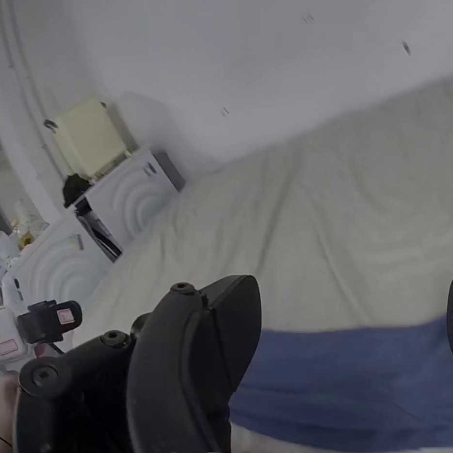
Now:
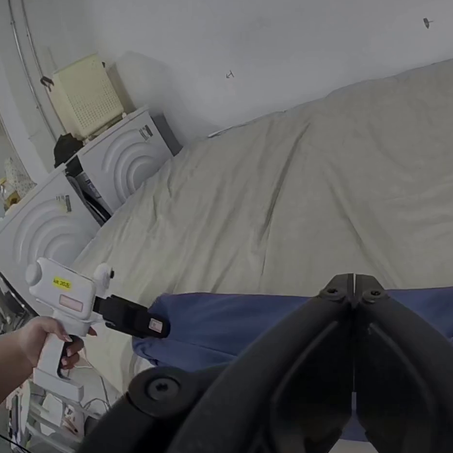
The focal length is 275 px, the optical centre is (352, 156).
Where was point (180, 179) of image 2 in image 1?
[184, 218]
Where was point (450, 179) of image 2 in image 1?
[418, 220]
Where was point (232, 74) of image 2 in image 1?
[225, 111]
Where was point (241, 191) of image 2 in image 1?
[238, 233]
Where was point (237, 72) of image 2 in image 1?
[231, 108]
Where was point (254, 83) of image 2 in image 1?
[248, 118]
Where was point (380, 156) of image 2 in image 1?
[359, 196]
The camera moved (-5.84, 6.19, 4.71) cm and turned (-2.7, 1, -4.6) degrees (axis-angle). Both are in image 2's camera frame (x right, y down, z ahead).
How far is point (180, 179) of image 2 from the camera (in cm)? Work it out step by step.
Same point in image 1: (184, 218)
Lens distortion: too large to triangulate
Depth ≈ 92.3 cm
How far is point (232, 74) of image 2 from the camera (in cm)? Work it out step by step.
Same point in image 1: (225, 111)
Lens distortion: too large to triangulate
Depth ≈ 129.4 cm
